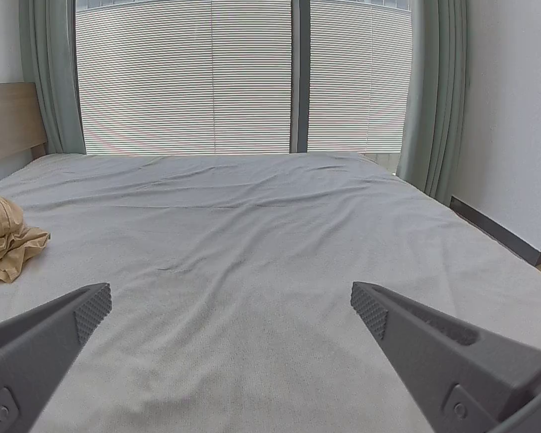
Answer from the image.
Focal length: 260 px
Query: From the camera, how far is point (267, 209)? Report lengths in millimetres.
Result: 834 millimetres.
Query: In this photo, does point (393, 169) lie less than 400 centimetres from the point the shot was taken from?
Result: Yes.
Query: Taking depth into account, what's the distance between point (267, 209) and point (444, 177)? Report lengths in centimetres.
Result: 139.8 centimetres.
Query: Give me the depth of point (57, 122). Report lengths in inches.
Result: 45.4 inches.
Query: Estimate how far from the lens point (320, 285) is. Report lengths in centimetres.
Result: 53.6 centimetres.
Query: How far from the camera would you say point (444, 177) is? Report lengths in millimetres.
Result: 1572 millimetres.
